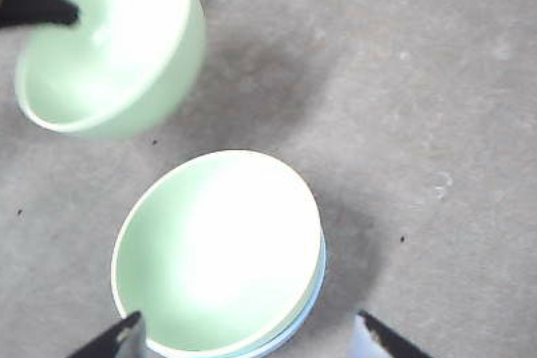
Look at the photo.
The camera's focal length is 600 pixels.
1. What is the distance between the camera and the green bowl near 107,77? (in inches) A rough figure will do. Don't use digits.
Nineteen inches.
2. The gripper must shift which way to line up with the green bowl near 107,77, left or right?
Left.
